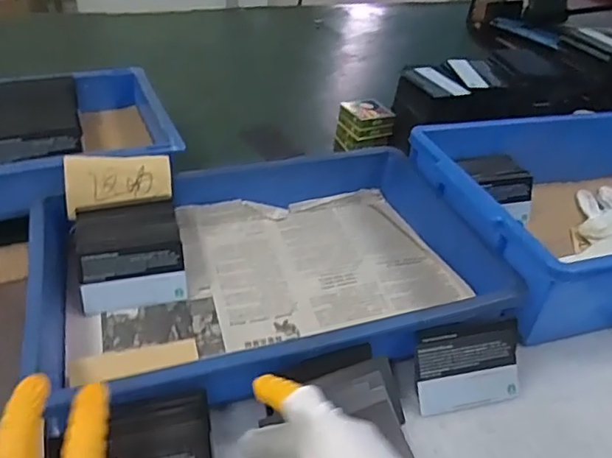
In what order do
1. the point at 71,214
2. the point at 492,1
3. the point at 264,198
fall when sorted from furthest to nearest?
the point at 492,1 → the point at 264,198 → the point at 71,214

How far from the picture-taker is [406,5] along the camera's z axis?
2026 millimetres

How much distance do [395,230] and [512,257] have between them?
0.142 meters

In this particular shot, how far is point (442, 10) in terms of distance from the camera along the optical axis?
205.4 cm

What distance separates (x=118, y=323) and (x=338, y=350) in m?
0.187

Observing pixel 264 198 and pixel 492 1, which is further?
pixel 492 1

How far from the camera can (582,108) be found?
739 millimetres

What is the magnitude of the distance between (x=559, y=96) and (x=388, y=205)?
0.983ft

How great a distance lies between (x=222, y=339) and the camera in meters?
0.461

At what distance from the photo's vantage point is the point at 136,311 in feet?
1.569

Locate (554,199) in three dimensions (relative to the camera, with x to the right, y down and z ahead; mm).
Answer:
(297, -35, 673)

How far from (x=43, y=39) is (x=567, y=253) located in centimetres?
98.2

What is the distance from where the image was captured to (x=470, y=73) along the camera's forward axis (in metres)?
0.708

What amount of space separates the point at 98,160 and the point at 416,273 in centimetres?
30.9

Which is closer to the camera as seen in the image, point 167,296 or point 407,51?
point 167,296

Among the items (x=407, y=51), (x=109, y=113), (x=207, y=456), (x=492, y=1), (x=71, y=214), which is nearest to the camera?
(x=207, y=456)

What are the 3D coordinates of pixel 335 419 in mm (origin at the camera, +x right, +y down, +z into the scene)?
(16, 99, 293)

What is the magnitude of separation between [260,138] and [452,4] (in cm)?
153.3

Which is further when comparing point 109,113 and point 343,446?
point 109,113

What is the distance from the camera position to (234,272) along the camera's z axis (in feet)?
1.724

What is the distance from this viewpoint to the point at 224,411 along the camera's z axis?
412mm

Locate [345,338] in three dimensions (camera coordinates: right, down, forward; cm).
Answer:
(2.9, 7.9, 40.9)

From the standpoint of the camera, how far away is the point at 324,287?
1.683 feet
